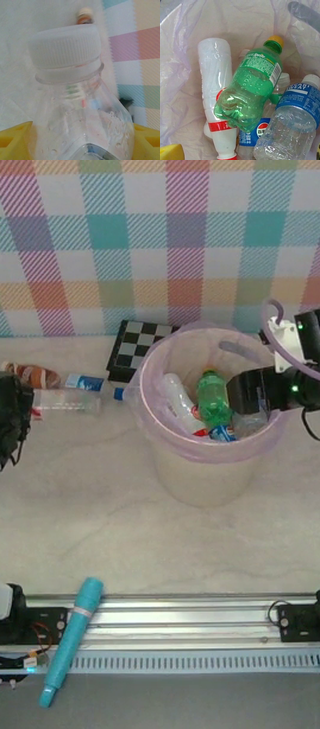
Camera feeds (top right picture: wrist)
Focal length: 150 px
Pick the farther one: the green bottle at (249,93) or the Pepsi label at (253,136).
The Pepsi label.
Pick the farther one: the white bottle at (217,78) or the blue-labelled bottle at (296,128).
The white bottle.
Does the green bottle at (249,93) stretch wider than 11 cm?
No.
